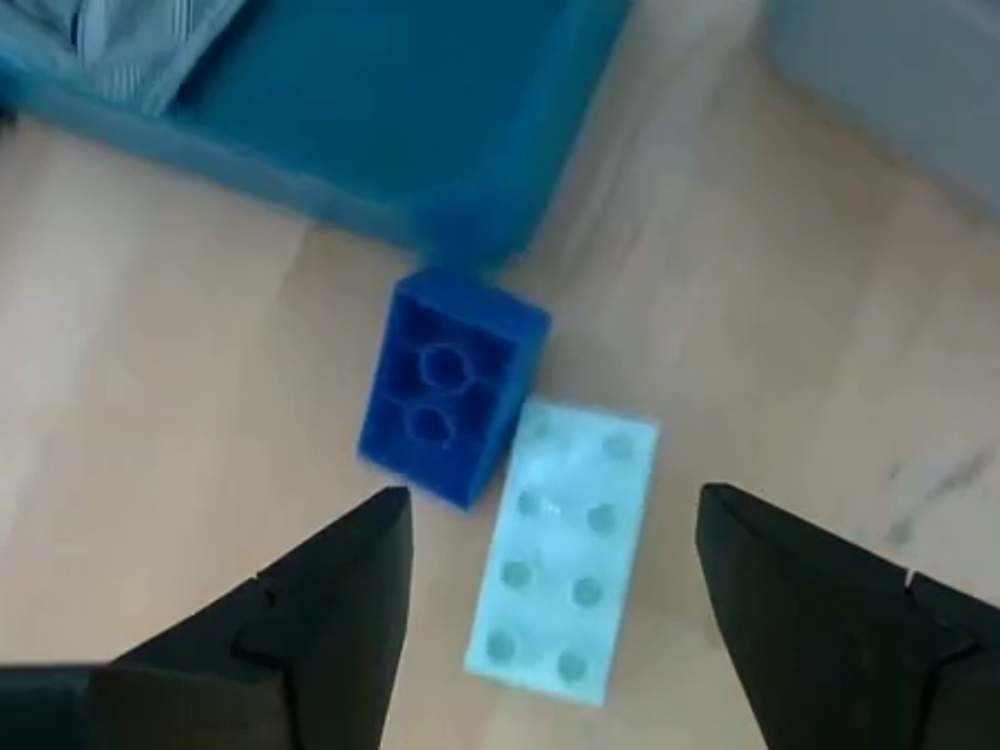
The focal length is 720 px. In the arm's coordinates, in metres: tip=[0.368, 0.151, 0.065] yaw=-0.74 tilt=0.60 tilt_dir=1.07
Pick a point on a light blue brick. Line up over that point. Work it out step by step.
Light blue brick: at (545, 638)
Going straight down, the gripper lands at: (567, 521)
Gap right in the image ≈ -0.005 m
Gap up in the image ≈ -0.025 m
Image right, in the arm's axes = (cos(yaw), sin(yaw)) = (cos(-0.74), sin(-0.74)) = (0.738, -0.674)
Image up, in the arm's axes = (-sin(yaw), cos(yaw)) = (0.674, 0.738)
Move = gap right × image right + gap up × image up = -0.005 × (0.738, -0.674) + (-0.025) × (0.674, 0.738) = (-0.021, -0.015) m
New position = tip + move = (0.368, 0.151) + (-0.021, -0.015) = (0.347, 0.136) m
Distance to move = √((-0.021)² + (-0.015)²) = 0.026 m
Lined up already (within 0.02 m)? 0.026 ≥ 0.02, so no
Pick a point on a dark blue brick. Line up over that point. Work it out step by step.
Dark blue brick: at (465, 332)
Going straight down, the gripper lands at: (567, 521)
Gap right in the image ≈ -0.021 m
Gap up in the image ≈ 0.041 m
Image right, in the arm's axes = (cos(yaw), sin(yaw)) = (cos(-0.74), sin(-0.74)) = (0.738, -0.674)
Image up, in the arm's axes = (-sin(yaw), cos(yaw)) = (0.674, 0.738)
Move = gap right × image right + gap up × image up = -0.021 × (0.738, -0.674) + 0.041 × (0.674, 0.738) = (0.012, 0.044) m
New position = tip + move = (0.368, 0.151) + (0.012, 0.044) = (0.380, 0.195) m
Distance to move = √(0.012² + 0.044²) = 0.046 m
Lined up already (within 0.02 m)? 0.046 ≥ 0.02, so no
